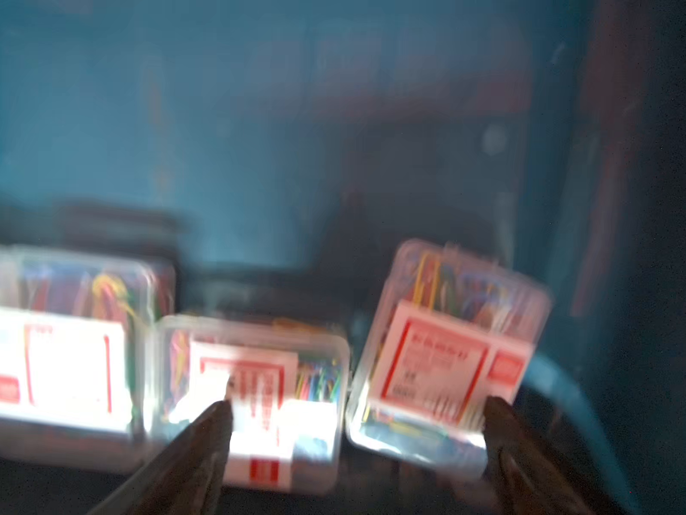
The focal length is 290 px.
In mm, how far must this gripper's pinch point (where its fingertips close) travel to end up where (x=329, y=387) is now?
13

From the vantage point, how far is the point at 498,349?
9.4cm

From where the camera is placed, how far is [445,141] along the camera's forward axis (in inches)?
4.20

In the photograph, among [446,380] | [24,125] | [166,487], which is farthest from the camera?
[24,125]

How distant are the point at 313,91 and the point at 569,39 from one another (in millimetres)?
94

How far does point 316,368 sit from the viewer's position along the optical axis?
3.92 inches

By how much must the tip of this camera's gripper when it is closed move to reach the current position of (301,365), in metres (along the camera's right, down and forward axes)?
(-0.020, -0.014, 0.003)

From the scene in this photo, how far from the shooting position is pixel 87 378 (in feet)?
0.342

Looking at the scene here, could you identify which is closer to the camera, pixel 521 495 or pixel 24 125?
pixel 521 495

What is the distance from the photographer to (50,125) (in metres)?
0.120

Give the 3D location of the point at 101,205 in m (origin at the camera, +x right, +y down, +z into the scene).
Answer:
(-0.098, -0.020, 0.123)

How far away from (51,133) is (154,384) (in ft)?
0.336

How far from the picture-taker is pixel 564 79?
0.100 meters

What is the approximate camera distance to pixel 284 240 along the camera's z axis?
11.8 centimetres

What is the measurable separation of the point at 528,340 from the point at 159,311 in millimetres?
130

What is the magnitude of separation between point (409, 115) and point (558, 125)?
5.6cm

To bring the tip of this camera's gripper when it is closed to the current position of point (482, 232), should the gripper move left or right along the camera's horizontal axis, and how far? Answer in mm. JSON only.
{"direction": "right", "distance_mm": 49}

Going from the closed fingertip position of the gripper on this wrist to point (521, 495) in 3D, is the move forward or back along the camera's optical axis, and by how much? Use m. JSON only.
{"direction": "back", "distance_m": 0.018}

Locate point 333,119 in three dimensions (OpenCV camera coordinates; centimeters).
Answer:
(-0.3, -4.9, 11.0)

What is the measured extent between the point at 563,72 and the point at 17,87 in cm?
20.9

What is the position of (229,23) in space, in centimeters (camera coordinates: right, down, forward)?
(-4.2, -8.1, 10.8)

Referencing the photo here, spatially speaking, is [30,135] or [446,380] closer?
[446,380]

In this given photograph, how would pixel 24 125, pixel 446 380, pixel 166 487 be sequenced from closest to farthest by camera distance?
pixel 166 487
pixel 446 380
pixel 24 125

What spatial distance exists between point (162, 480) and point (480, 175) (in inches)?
4.98

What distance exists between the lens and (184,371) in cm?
10.2

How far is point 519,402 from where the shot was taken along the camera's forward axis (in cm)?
11.6

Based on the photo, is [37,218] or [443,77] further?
[37,218]
